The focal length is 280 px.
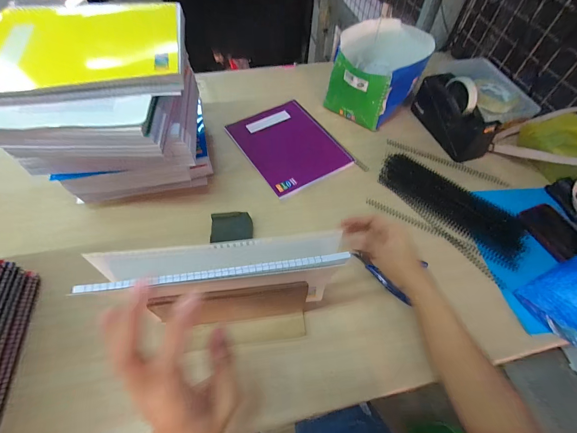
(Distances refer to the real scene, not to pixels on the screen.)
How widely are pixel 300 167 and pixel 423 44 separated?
1.479ft

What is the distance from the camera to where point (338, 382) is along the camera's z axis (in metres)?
0.418

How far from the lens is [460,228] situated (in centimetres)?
55.7

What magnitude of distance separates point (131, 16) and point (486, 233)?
2.475 ft

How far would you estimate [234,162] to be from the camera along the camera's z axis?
65.6 cm

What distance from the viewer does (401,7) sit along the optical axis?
118.8cm

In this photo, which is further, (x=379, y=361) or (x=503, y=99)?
(x=503, y=99)

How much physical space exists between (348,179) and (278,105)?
331 millimetres

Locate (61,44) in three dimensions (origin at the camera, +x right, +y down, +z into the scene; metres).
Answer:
(-0.347, -0.262, 0.432)

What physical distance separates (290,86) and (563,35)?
682mm

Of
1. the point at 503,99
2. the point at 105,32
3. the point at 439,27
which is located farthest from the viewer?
the point at 439,27

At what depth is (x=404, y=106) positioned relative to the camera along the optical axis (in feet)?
2.638

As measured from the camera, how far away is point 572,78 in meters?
0.686

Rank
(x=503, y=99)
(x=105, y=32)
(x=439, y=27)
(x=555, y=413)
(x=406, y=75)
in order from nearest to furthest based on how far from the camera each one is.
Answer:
(x=105, y=32) → (x=406, y=75) → (x=503, y=99) → (x=555, y=413) → (x=439, y=27)

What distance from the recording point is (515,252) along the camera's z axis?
0.539 meters

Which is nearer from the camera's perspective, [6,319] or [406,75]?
[6,319]

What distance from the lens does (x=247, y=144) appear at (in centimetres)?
69.2

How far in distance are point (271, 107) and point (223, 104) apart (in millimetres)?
132

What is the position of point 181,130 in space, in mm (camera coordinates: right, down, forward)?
(-171, -137, 451)

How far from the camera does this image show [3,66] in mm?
388

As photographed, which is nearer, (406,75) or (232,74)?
(406,75)

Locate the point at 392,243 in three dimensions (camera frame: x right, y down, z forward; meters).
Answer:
(0.154, 0.040, 0.418)

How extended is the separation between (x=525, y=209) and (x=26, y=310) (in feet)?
3.073
